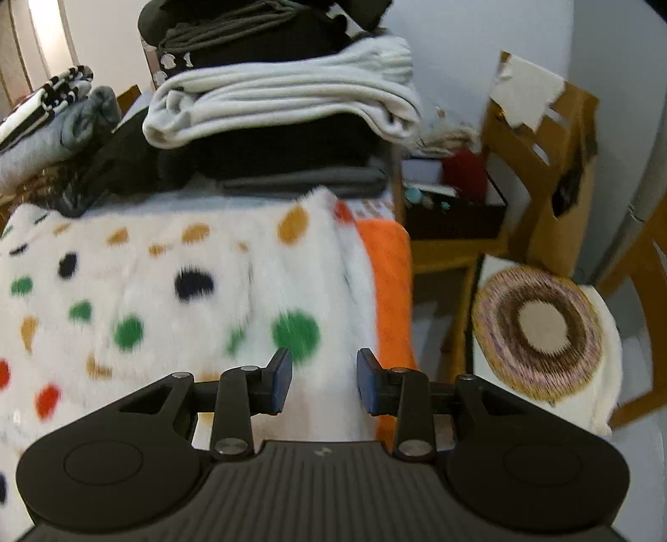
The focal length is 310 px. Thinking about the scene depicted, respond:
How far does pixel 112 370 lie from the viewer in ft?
0.664

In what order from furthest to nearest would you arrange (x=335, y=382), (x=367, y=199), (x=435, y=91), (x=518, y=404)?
1. (x=435, y=91)
2. (x=367, y=199)
3. (x=335, y=382)
4. (x=518, y=404)

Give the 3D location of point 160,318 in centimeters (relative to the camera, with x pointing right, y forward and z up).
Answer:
(-14.3, 22.9, -3.8)

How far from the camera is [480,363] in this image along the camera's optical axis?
1.812 feet

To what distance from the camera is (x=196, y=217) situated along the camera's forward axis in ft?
1.031

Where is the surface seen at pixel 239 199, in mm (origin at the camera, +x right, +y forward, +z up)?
(-121, 386, 93)

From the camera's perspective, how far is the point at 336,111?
1.000ft

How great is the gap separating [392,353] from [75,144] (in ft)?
1.948

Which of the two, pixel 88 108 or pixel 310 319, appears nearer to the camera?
pixel 310 319

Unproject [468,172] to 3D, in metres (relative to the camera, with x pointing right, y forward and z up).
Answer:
(0.374, 0.781, 0.274)

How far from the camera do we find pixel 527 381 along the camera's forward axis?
0.510 metres

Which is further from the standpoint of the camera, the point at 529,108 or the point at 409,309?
the point at 529,108

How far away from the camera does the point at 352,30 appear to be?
333 mm

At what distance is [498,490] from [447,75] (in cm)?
109.5

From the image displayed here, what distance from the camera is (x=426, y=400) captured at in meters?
0.076

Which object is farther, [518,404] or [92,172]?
[92,172]

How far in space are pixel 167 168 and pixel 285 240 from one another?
0.265 meters

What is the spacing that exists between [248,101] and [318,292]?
0.737 feet

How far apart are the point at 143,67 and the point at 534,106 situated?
130.1 centimetres

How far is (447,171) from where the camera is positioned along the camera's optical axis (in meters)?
0.812

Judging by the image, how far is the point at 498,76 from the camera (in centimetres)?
73.3

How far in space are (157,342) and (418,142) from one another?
86.3 cm

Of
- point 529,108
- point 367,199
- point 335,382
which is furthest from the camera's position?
point 529,108
